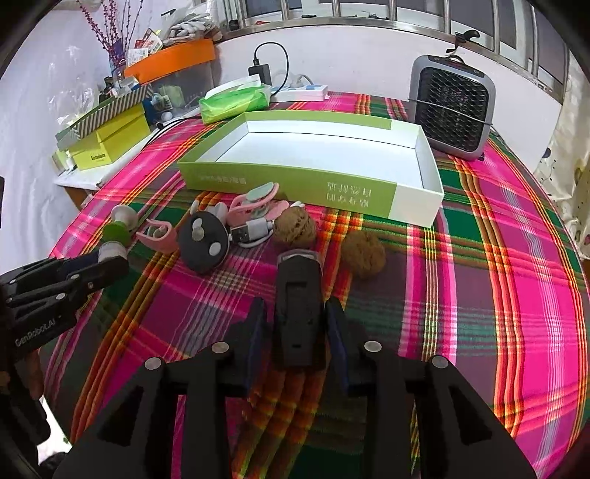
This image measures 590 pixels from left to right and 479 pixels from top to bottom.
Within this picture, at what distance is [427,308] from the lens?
0.120 meters

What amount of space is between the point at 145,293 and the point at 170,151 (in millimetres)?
273

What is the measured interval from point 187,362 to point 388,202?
0.159 m

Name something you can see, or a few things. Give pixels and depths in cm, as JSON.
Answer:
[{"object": "grey fan heater", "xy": [453, 107], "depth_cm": 18.4}]

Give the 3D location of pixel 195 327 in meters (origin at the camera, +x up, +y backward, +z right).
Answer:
(-0.050, -0.127, -0.062)

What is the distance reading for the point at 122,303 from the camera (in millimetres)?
140

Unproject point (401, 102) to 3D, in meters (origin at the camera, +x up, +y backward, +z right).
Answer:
(0.342, -0.410, 0.254)

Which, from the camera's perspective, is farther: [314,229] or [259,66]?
[259,66]

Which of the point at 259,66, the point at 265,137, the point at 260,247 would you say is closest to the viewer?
the point at 260,247

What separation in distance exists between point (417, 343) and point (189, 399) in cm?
11.7

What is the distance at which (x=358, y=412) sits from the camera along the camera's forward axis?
8.9 centimetres

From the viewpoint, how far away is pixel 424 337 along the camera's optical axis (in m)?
0.109

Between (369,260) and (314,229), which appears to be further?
(314,229)

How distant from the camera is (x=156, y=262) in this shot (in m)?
0.164

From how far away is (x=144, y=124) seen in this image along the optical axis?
0.413 m

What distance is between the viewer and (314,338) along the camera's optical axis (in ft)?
0.322

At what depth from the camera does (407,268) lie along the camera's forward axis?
0.140 metres

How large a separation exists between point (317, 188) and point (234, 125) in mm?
182
